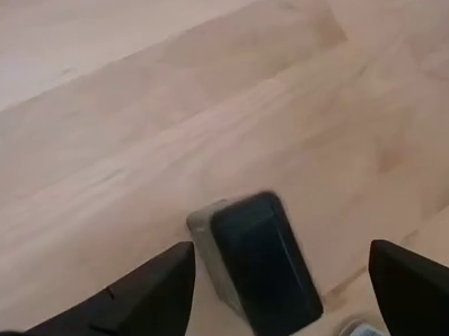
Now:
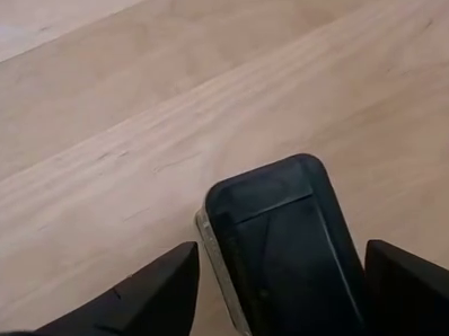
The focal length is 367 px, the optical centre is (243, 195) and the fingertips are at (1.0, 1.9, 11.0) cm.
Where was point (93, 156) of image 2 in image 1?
[108, 173]
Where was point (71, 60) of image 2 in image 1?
[89, 96]
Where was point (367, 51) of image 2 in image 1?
[315, 91]
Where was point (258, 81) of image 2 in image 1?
[234, 115]
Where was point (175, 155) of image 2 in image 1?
[172, 171]
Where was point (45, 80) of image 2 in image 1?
[69, 113]
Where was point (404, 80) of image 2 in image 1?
[342, 114]
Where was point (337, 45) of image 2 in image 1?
[293, 87]
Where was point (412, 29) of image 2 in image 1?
[349, 74]
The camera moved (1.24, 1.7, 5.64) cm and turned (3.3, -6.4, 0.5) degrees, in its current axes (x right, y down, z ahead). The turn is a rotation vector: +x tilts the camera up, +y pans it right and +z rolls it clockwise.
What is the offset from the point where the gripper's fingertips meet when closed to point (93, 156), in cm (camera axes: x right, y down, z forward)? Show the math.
In image 1: (108, 173)
Lens distortion: small
Corrected for the turn = (108, 173) rotated by (-3.3, 6.4, -0.5) degrees = (153, 196)
Disparity in x = 153 - 93 = 60 px
Pixels from centre = 153 - 243 = -90 px
Depth = (focal length * move right - pixels from centre * move ahead) / disparity = (367 * 1.24 - (-90) * 5.64) / 60 = (455.08 - (-507.6)) / 60 = 962.68 / 60 = 16.0 cm
Right of the camera = (x - centre x) * depth / focal length = (93 - 243) * 16.0 / 367 = -6.5 cm
Down from the camera = (y - centre y) * depth / focal length = (156 - 195) * 16.0 / 367 = -1.7 cm
From the fingertips = (right, down, depth) - fingertips = (-6.5, -1.7, 16.0) - (1.0, 1.9, 11.0) = (-7.5, -3.6, 5.0) cm
Between the fingers? no
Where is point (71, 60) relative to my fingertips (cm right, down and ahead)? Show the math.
In image 1: (89, 96)
Lens distortion: small
Corrected for the turn = (89, 96) rotated by (-3.3, 6.4, -0.5) degrees = (136, 123)
Disparity in x = 136 - 71 = 65 px
Pixels from centre = 136 - 243 = -107 px
Depth = (focal length * move right - pixels from centre * move ahead) / disparity = (367 * 1.24 - (-107) * 5.64) / 65 = (455.08 - (-603.48)) / 65 = 1058.56 / 65 = 16.3 cm
Right of the camera = (x - centre x) * depth / focal length = (71 - 243) * 16.3 / 367 = -7.6 cm
Down from the camera = (y - centre y) * depth / focal length = (60 - 195) * 16.3 / 367 = -6.0 cm
From the fingertips = (right, down, depth) - fingertips = (-7.6, -6.0, 16.3) - (1.0, 1.9, 11.0) = (-8.6, -7.9, 5.3) cm
Between the fingers? no
